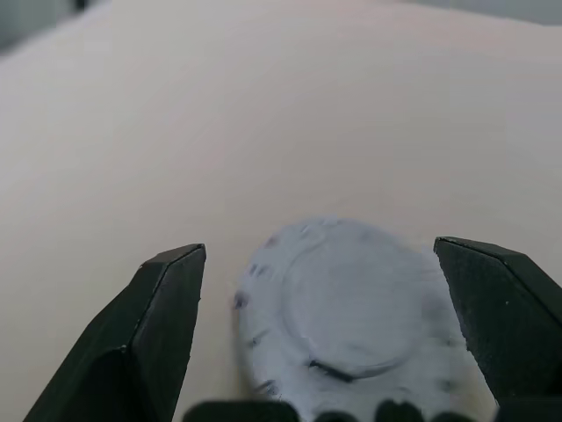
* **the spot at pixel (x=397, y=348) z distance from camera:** 0.100 meters
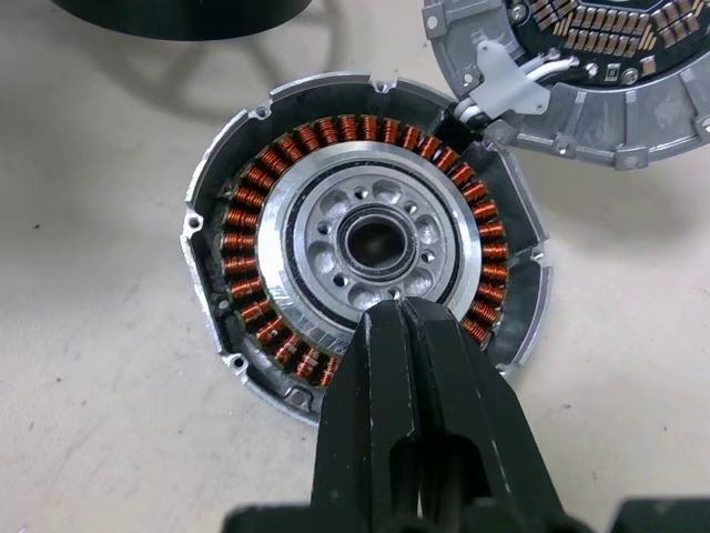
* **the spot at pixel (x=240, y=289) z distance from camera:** 0.101 meters
